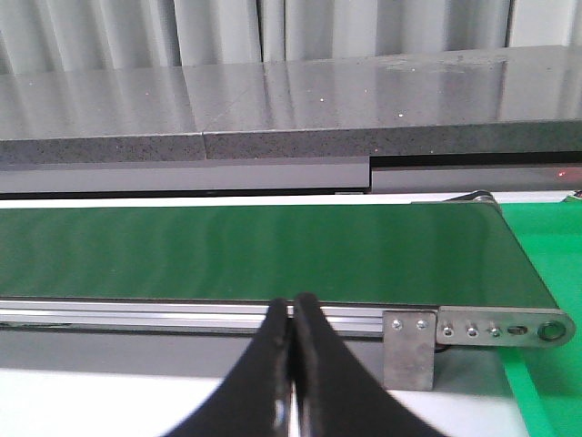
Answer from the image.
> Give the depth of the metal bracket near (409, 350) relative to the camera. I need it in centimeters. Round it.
29
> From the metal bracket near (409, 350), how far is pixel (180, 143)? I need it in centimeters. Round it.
39
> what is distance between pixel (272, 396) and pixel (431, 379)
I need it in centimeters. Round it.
26
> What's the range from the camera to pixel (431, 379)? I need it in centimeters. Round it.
29
